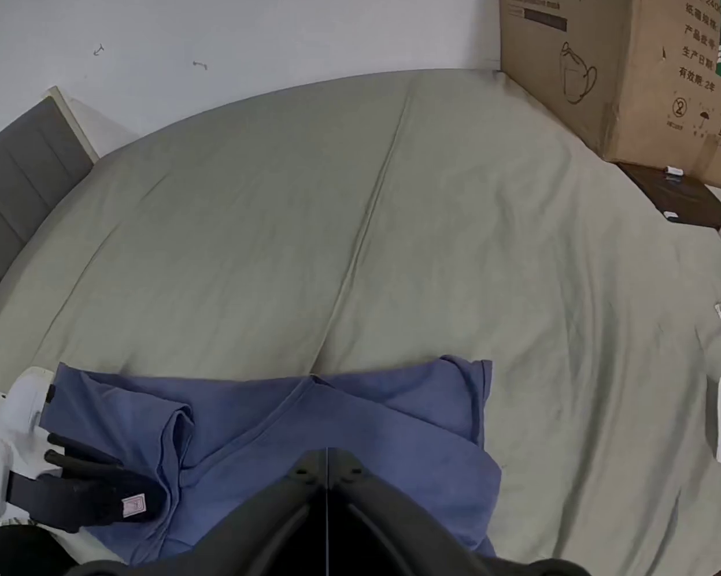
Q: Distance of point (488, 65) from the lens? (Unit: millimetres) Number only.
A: 845
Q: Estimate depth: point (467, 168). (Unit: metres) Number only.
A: 0.450
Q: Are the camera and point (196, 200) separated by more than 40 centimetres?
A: yes
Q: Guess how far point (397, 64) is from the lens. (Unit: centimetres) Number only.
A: 86.6
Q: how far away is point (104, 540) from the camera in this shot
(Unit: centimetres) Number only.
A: 15.7
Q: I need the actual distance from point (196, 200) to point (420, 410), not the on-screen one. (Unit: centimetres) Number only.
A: 48.5
